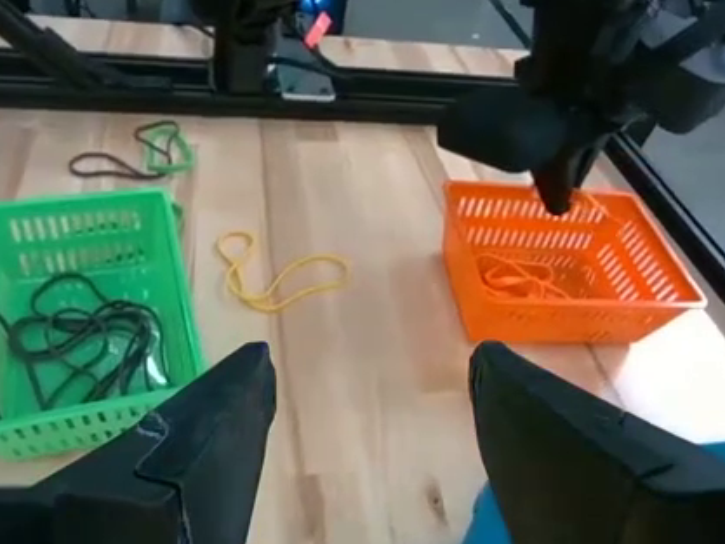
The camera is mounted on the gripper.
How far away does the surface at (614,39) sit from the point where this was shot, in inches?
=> 12 inches
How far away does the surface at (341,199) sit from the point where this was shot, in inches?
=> 18 inches
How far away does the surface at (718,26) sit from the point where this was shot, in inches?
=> 11 inches
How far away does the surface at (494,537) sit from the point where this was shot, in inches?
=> 9 inches
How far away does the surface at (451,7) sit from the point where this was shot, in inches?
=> 122 inches
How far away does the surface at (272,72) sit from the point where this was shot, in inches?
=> 21 inches
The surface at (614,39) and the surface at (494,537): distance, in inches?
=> 10 inches
